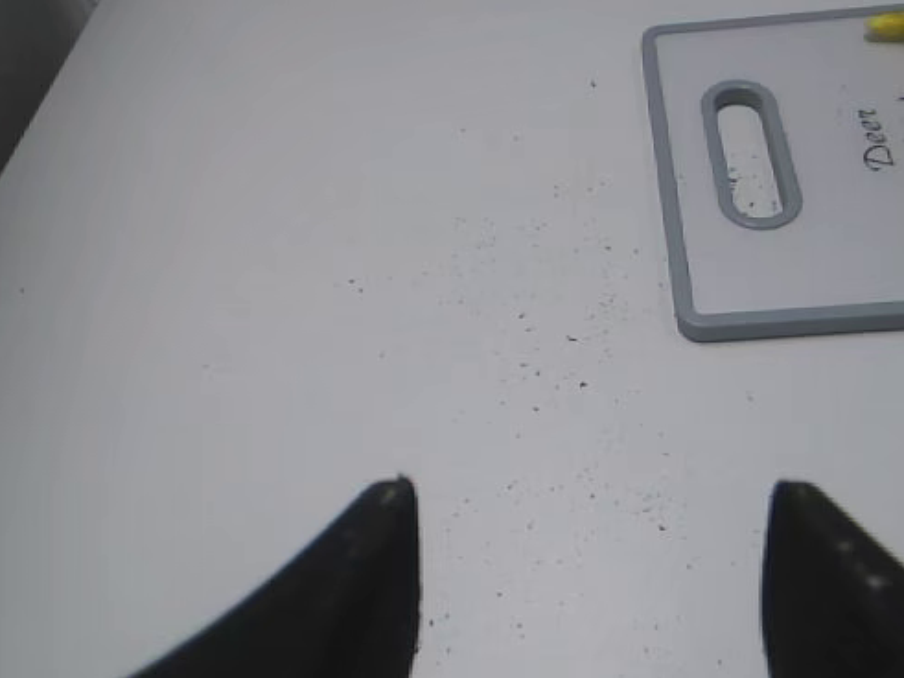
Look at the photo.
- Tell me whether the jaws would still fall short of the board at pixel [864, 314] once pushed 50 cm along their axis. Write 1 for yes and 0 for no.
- 0
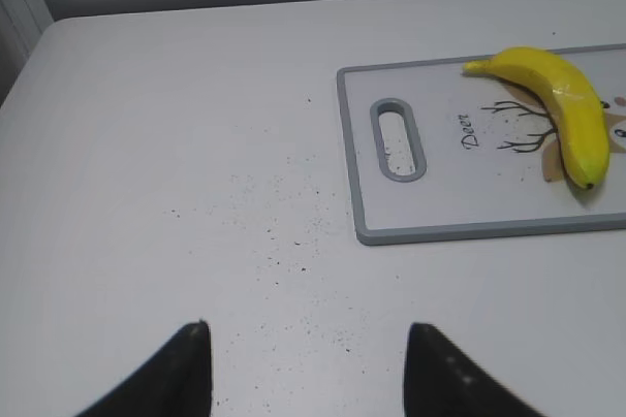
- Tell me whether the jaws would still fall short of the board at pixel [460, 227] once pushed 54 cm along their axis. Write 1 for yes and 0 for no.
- 0
